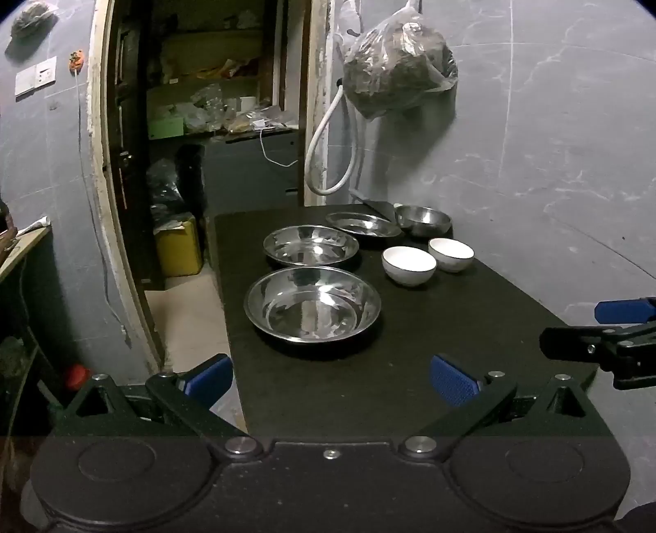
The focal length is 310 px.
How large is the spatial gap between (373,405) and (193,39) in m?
2.24

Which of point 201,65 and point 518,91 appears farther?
point 201,65

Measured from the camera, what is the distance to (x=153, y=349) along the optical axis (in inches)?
42.90

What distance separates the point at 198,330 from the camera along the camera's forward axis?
4.657 ft

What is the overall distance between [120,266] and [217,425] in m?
1.06

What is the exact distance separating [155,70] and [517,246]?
216.6 centimetres

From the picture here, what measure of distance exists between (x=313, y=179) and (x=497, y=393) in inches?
40.64

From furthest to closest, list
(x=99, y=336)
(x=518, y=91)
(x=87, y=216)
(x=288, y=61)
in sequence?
(x=288, y=61) → (x=99, y=336) → (x=87, y=216) → (x=518, y=91)

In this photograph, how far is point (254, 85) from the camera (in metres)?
1.77

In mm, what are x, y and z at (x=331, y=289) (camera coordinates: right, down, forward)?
(1, 11, 423)

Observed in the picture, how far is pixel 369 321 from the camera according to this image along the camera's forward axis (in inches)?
13.18

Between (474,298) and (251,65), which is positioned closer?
(474,298)

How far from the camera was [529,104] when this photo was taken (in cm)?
37.3

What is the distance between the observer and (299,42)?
4.094 feet

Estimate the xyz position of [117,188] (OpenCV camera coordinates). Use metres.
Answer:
(-0.725, -0.316, 0.820)

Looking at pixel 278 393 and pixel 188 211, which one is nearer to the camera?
pixel 278 393

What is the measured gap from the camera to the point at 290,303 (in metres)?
0.39

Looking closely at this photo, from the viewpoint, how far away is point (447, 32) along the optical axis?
0.47 m

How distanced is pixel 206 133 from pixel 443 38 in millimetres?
1723

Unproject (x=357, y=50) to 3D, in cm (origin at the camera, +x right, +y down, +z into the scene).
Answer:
(6.1, -52.3, 54.6)

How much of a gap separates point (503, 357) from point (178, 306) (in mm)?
1632

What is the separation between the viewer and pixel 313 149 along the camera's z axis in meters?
0.83

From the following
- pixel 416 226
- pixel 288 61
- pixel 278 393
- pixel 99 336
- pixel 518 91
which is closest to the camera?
pixel 278 393
